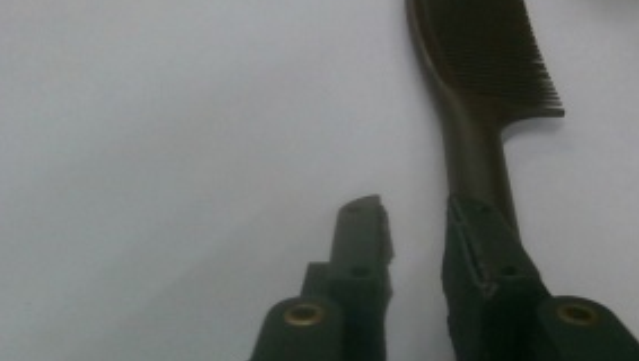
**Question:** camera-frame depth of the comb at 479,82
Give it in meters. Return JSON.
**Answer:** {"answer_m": 0.175}

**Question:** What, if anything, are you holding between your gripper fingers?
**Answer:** Nothing is between your open fingers, though the right one overlaps the handle of the comb in view.

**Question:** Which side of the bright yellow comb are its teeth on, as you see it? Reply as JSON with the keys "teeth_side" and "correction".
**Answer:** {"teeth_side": "right", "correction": "The comb is dark brown, not bright yellow."}

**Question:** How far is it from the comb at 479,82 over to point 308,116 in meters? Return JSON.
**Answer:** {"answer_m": 0.063}

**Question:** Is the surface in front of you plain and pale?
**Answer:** Yes, it is a plain, pale greyish-white surface.

